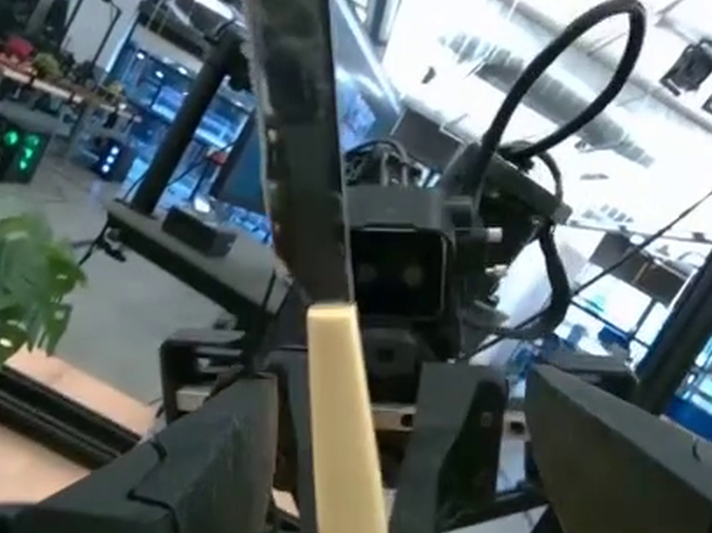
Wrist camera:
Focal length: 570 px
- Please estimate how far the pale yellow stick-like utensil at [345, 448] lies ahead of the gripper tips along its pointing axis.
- About 0.7 cm along the axis.
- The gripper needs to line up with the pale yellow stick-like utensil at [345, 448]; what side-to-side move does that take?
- 1.1 cm left, roughly.
